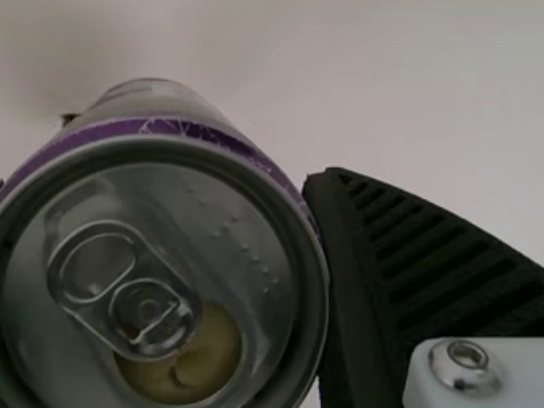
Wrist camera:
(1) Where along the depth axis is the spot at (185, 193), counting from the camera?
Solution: 0.10m
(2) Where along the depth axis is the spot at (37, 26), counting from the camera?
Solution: 0.28m
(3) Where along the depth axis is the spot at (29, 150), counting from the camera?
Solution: 0.29m
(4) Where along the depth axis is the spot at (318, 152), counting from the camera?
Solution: 0.33m
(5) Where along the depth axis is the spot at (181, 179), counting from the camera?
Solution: 0.10m
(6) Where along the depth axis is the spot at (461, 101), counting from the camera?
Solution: 0.35m
